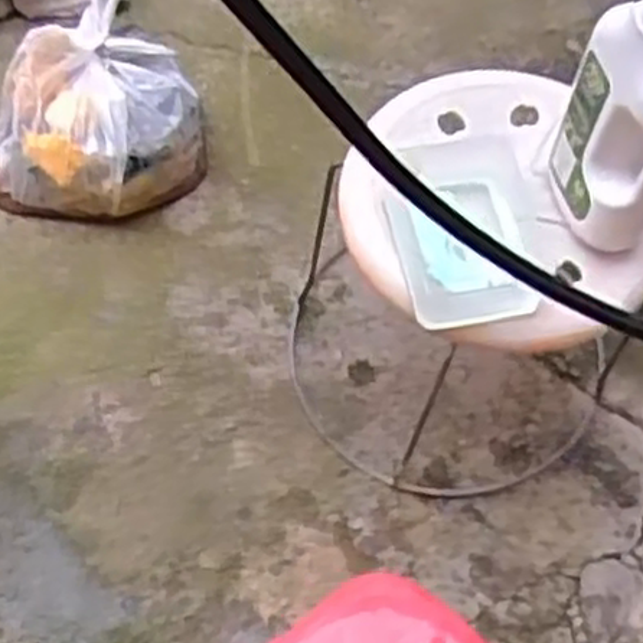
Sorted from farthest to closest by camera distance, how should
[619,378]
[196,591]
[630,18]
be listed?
1. [619,378]
2. [196,591]
3. [630,18]

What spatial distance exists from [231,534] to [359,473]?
153mm

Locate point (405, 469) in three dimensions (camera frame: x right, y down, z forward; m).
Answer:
(0.089, 0.158, 1.076)

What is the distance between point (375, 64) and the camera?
137.7 cm

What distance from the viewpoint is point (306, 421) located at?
3.632ft

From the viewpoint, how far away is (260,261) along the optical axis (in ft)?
3.954

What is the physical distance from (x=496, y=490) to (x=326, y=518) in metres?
0.182

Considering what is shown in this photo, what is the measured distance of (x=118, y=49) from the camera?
1.232 metres

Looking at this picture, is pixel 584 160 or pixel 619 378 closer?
pixel 584 160

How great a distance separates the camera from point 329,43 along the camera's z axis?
140.3 cm

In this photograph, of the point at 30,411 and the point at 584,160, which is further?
the point at 30,411

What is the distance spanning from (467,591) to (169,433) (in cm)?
36.0

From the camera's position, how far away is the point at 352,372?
1151 millimetres

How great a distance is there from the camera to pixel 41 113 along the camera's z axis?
45.00 inches

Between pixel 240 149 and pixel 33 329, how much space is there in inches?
14.08

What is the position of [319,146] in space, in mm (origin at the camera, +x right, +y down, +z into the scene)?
(-5, -219, 1317)

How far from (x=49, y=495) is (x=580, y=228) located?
23.48 inches

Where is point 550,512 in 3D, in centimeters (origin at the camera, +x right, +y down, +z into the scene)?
(24.0, 20.2, 107.2)

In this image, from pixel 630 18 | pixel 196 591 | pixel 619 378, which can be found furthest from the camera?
pixel 619 378

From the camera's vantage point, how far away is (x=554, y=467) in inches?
43.20

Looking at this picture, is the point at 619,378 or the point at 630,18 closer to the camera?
the point at 630,18

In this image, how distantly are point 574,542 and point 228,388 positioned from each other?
40.5cm

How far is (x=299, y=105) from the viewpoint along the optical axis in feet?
4.374
